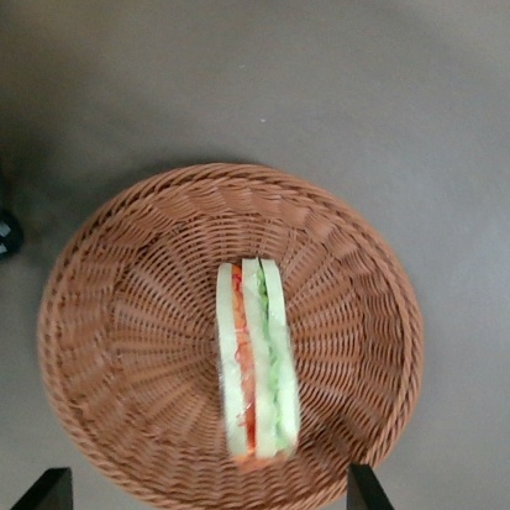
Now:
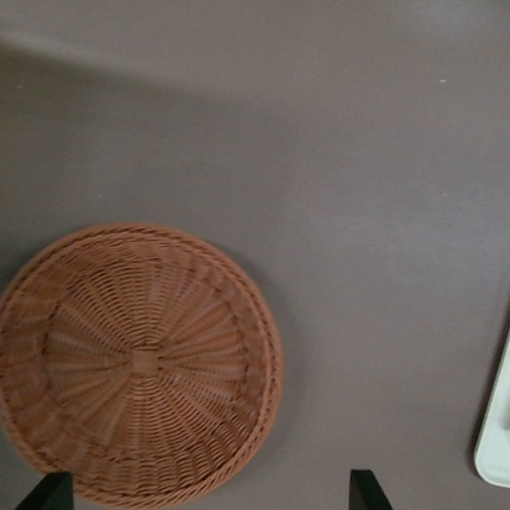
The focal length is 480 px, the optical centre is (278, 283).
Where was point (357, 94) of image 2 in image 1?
out of view
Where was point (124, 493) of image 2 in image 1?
[156, 488]
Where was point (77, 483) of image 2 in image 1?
[106, 458]
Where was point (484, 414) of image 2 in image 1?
out of view
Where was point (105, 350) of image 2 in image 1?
[194, 314]
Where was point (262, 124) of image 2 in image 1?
[504, 113]
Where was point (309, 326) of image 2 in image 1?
[438, 376]
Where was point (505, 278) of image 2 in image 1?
out of view
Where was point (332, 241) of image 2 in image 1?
out of view
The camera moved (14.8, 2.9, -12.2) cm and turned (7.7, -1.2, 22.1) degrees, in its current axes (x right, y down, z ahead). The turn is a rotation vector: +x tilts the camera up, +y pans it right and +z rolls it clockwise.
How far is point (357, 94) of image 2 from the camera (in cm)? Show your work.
Same point in image 1: out of view, so can't triangulate
Estimated depth ≈ 51.0 cm
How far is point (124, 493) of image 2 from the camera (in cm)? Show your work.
Same point in image 1: (156, 488)
Lens distortion: small
With the camera's turn undone = (156, 488) rotated by (-7.7, 1.2, -22.1) degrees = (263, 599)
Shift in x = 263 − 124 = 139 px
Pixels from centre = 263 − 278 = -15 px
Depth = (focal length × move right − pixels from centre × move ahead) ÷ shift = (480 × 14.8 − (-15) × (-12.2)) ÷ 139 = (7104 − 183) ÷ 139 = 6921 ÷ 139 = 49.8 cm
